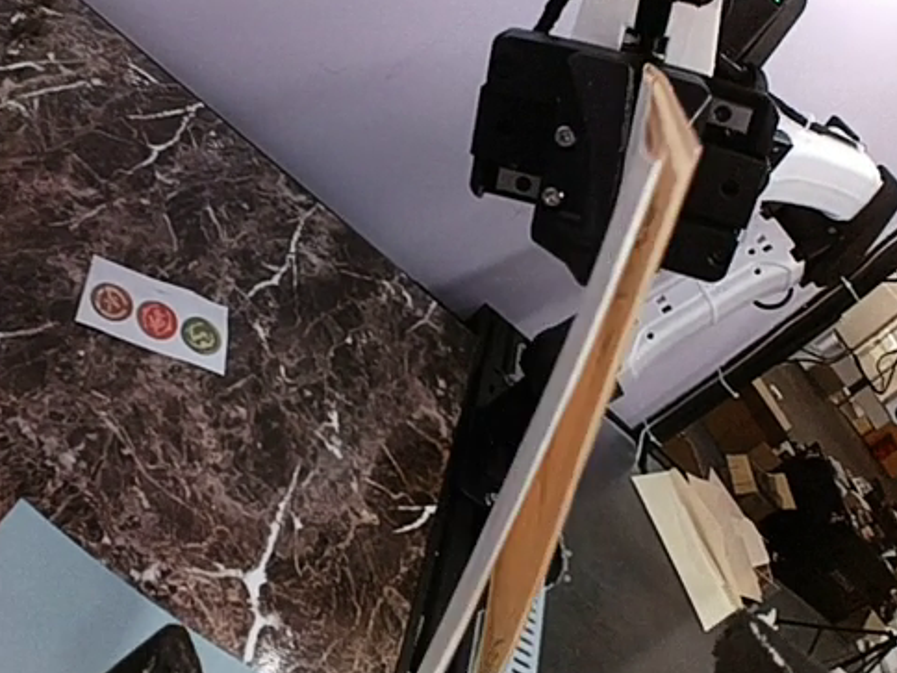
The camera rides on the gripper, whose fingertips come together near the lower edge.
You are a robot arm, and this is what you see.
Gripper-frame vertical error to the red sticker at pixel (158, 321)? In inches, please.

The up/down move of the end effector in its own frame that lines it up with the red sticker at pixel (158, 321) is 3.2 inches down.

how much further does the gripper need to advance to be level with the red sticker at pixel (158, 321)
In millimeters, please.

The fingertips would draw level with the red sticker at pixel (158, 321) after a forward move of 322 millimeters.

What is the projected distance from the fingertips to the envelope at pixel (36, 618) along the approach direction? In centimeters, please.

The axial distance from the jaws to the envelope at pixel (36, 618) is 10.2 centimeters.

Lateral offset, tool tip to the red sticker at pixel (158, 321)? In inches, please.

Centering the tool tip on the red sticker at pixel (158, 321) calls for a sideways translation of 8.2 inches left.

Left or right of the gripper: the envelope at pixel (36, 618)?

Compared with the jaws, the envelope at pixel (36, 618) is off to the left.

